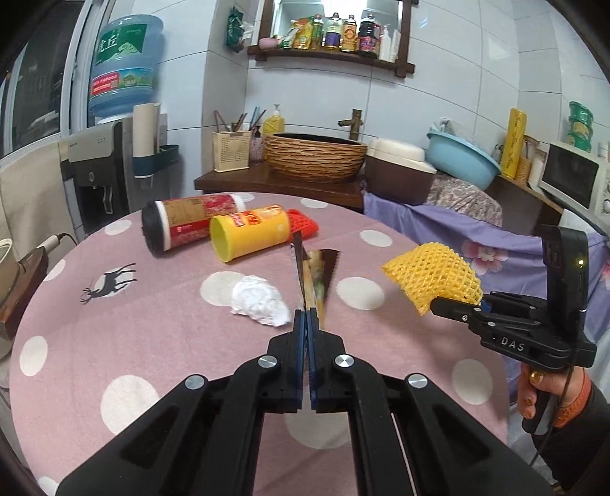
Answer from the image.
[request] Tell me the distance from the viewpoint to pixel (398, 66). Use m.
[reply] 0.719 meters
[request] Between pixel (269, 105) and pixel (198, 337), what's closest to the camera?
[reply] pixel (198, 337)
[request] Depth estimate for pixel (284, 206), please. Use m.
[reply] 0.551 meters
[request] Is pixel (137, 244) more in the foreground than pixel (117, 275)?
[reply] nope
